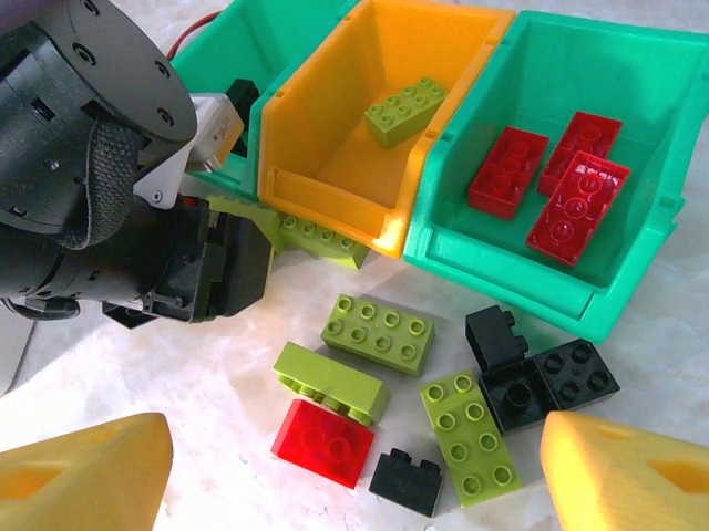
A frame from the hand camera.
### Is the spot at (x=214, y=392) farther from the camera than the spot at (x=7, y=189), or is it the other way around? Return JSON.
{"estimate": "spot at (x=214, y=392)"}

### Tell me whether the spot at (x=55, y=198) is closer to the camera than the spot at (x=324, y=214). Return JSON.
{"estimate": true}

### From the camera, how far is the spot at (x=431, y=374) (millimetres)? Return JSON.
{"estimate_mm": 265}

### In this photo, does the spot at (x=246, y=340) lie less than 400 millimeters from the point the shot was taken from? Return JSON.
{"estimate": true}

### How far is the spot at (x=431, y=374) to the spot at (x=55, y=198) (millimetres)? Return JSON.
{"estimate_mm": 209}

### From the camera, how far is the spot at (x=193, y=362) (millimetres)? Return JSON.
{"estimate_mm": 303}

### Measure the spot at (x=324, y=214) to the spot at (x=246, y=340), straight line. (Unit: millimetres) Return JSON.
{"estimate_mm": 103}

